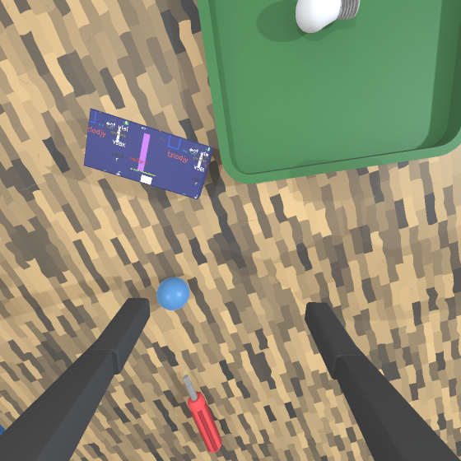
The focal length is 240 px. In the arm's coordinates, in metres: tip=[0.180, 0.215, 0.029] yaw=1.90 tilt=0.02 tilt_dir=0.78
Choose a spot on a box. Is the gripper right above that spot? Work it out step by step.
Box: pixel (146, 155)
Where the gripper would land: (228, 242)
Gap right in the image ≈ -0.060 m
Gap up in the image ≈ 0.073 m
Image right, in the arm's axes = (cos(yaw), sin(yaw)) = (cos(1.90), sin(1.90)) = (-0.323, 0.946)
Image up, in the arm's axes = (-sin(yaw), cos(yaw)) = (-0.946, -0.323)
Move = gap right * image right + gap up * image up = -0.060 * (-0.323, 0.946) + 0.073 * (-0.946, -0.323) = (-0.050, -0.080) m
New position = tip + move = (0.180, 0.215) + (-0.050, -0.080) = (0.130, 0.135) m
Length of the move = sqrt((-0.050)^2 + (-0.080)^2) = 0.094 m
Lined up (within 0.02 m)? 0.094 >= 0.02, so no
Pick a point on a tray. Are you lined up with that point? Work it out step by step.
Tray: pixel (332, 86)
Where the gripper would land: (228, 242)
Gap right in the image ≈ 0.073 m
Gap up in the image ≈ 0.125 m
Image right, in the arm's axes = (cos(yaw), sin(yaw)) = (cos(1.90), sin(1.90)) = (-0.323, 0.946)
Image up, in the arm's axes = (-sin(yaw), cos(yaw)) = (-0.946, -0.323)
Move = gap right * image right + gap up * image up = 0.073 * (-0.323, 0.946) + 0.125 * (-0.946, -0.323) = (-0.142, 0.029) m
New position = tip + move = (0.180, 0.215) + (-0.142, 0.029) = (0.038, 0.244) m
Length of the move = sqrt((-0.142)^2 + 0.029^2) = 0.145 m
Lined up (within 0.02 m)? 0.145 >= 0.02, so no
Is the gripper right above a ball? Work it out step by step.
Ball: pixel (173, 293)
Where the gripper would land: (228, 242)
Gap right in the image ≈ -0.045 m
Gap up in the image ≈ -0.037 m
Image right, in the arm's axes = (cos(yaw), sin(yaw)) = (cos(1.90), sin(1.90)) = (-0.323, 0.946)
Image up, in the arm's axes = (-sin(yaw), cos(yaw)) = (-0.946, -0.323)
Move = gap right * image right + gap up * image up = -0.045 * (-0.323, 0.946) + (-0.037) * (-0.946, -0.323) = (0.050, -0.031) m
New position = tip + move = (0.180, 0.215) + (0.050, -0.031) = (0.230, 0.184) m
Length of the move = sqrt(0.050^2 + (-0.031)^2) = 0.059 m
Lined up (within 0.02 m)? 0.059 >= 0.02, so no
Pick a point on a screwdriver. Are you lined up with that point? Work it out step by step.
Screwdriver: pixel (202, 417)
Where the gripper would land: (228, 242)
Gap right in the image ≈ -0.023 m
Gap up in the image ≈ -0.194 m
Image right, in the arm's axes = (cos(yaw), sin(yaw)) = (cos(1.90), sin(1.90)) = (-0.323, 0.946)
Image up, in the arm's axes = (-sin(yaw), cos(yaw)) = (-0.946, -0.323)
Move = gap right * image right + gap up * image up = -0.023 * (-0.323, 0.946) + (-0.194) * (-0.946, -0.323) = (0.191, 0.041) m
New position = tip + move = (0.180, 0.215) + (0.191, 0.041) = (0.371, 0.256) m
Length of the move = sqrt(0.191^2 + 0.041^2) = 0.195 m
Lined up (within 0.02 m)? 0.195 >= 0.02, so no
